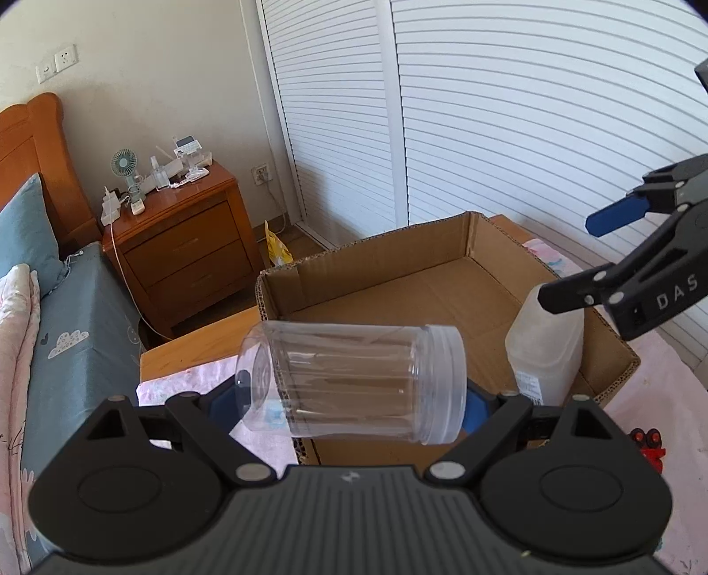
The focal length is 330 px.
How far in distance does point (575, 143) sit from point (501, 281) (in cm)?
27.3

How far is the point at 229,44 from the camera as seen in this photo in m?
0.953

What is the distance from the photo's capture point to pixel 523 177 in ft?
1.603

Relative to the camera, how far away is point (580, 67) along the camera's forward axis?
287mm

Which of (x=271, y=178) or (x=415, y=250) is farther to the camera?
(x=271, y=178)

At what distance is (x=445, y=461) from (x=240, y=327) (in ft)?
1.119

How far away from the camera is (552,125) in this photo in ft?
1.265

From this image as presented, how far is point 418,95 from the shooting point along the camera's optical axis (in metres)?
0.577

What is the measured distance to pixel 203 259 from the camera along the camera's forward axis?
1.010m

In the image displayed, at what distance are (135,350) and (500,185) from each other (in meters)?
0.961

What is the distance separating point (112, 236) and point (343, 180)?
30.63 inches

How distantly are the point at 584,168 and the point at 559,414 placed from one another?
1.559ft

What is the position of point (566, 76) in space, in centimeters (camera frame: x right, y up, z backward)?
(30.7, 31.5, -31.5)

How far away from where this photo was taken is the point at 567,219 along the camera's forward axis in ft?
1.483

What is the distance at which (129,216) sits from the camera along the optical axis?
34.00 inches

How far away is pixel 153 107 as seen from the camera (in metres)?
0.925

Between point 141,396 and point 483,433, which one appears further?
point 141,396

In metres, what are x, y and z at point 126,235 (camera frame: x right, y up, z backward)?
(-0.664, 0.180, -0.799)

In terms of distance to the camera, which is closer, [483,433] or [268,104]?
[483,433]

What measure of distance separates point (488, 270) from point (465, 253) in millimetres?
39

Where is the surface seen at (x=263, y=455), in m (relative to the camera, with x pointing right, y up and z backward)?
(-0.076, -0.136, -0.254)

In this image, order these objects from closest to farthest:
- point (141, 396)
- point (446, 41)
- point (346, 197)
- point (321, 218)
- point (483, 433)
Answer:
point (483, 433)
point (141, 396)
point (446, 41)
point (346, 197)
point (321, 218)

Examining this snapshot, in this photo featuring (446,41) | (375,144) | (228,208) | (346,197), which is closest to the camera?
(446,41)
